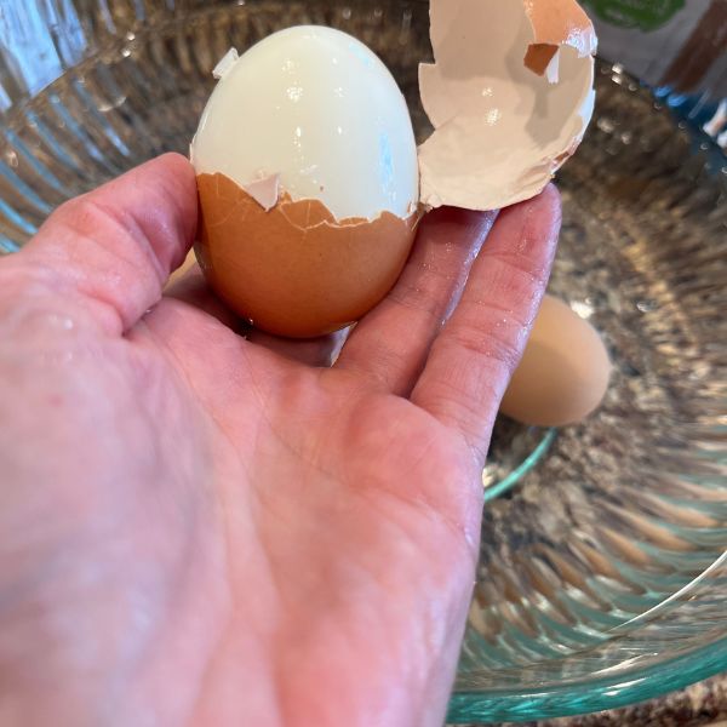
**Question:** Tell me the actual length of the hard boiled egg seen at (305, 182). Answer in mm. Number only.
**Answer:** 57

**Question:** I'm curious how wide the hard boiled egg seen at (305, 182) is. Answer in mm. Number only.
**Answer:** 40

